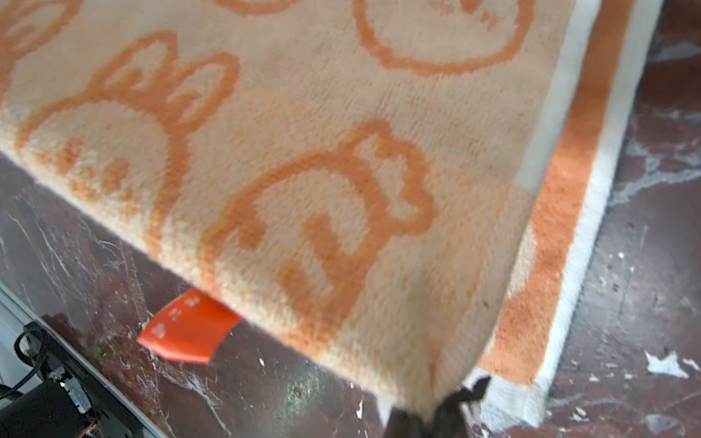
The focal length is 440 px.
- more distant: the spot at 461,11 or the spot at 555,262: spot at 555,262
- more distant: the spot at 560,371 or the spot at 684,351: spot at 560,371
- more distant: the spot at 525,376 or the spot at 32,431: spot at 32,431
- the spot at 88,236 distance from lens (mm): 387
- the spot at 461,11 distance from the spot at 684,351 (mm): 119
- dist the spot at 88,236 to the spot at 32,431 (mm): 222
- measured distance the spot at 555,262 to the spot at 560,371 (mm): 44
